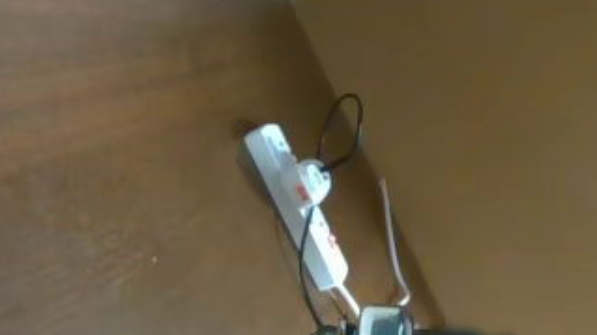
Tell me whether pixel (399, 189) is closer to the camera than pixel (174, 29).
No.
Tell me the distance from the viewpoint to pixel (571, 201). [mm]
983 millimeters.
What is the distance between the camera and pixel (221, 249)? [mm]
589 millimeters.
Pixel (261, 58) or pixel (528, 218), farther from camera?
Pixel (528, 218).
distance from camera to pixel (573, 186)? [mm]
975 millimeters.
